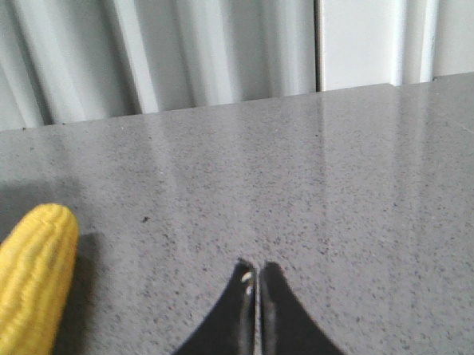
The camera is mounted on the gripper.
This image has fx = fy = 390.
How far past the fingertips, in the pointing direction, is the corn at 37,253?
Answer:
~108 millimetres
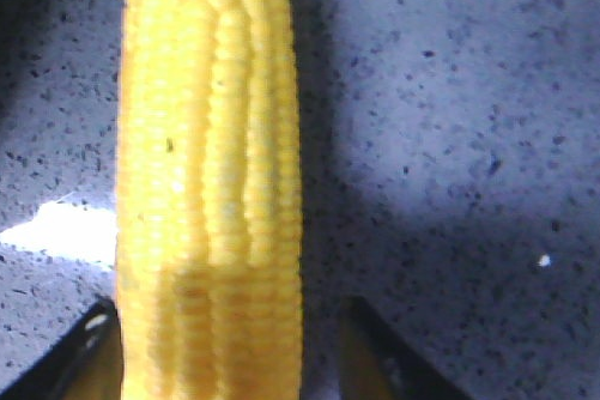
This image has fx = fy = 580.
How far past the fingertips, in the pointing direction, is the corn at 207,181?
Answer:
~21 millimetres
